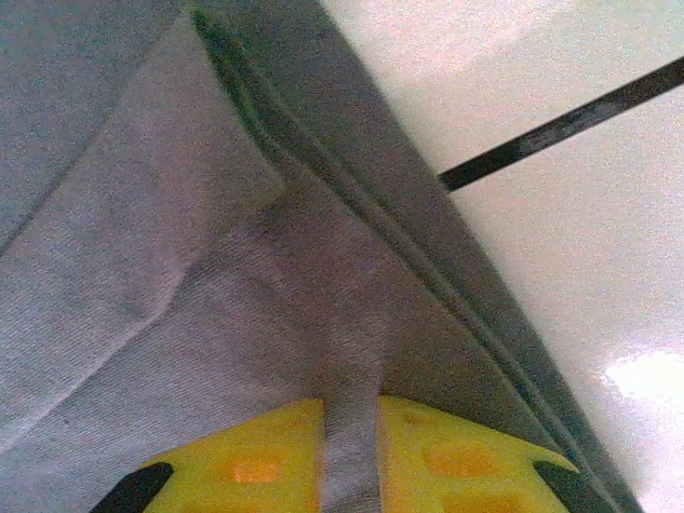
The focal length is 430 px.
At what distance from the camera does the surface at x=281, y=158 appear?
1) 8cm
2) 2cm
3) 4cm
1)
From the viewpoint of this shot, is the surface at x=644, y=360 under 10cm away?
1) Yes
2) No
1)
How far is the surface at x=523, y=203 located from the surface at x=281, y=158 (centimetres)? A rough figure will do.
4cm.
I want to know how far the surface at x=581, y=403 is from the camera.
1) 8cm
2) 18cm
1)
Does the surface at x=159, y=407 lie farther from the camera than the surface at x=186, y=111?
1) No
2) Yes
2)
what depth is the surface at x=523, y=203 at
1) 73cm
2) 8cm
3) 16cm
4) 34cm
2)
